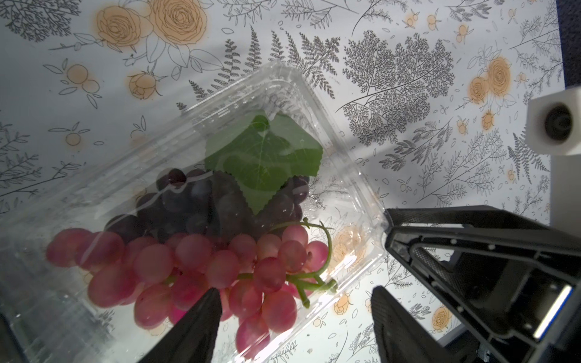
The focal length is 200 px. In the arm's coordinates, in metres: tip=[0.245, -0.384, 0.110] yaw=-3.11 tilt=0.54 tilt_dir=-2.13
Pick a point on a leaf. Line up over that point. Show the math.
Leaf: at (55, 68)
Where the gripper would land: (261, 237)
Gap right in the picture ≈ -0.139 m
Gap up in the picture ≈ 0.121 m
Picture right, in the arm's axes = (cos(yaw), sin(yaw)) = (cos(-3.11), sin(-3.11)) = (-1.000, -0.032)
Picture up, in the arm's axes = (-sin(yaw), cos(yaw)) = (0.032, -1.000)
Move = gap right * picture right + gap up * picture up = -0.139 * (-1.000, -0.032) + 0.121 * (0.032, -1.000) = (0.143, -0.117) m
New position = tip + move = (0.245, -0.384) + (0.143, -0.117) = (0.388, -0.501) m
Length of the move = sqrt(0.143^2 + (-0.117)^2) = 0.185 m
Already lined up (within 0.02 m)? 0.185 >= 0.02, so no
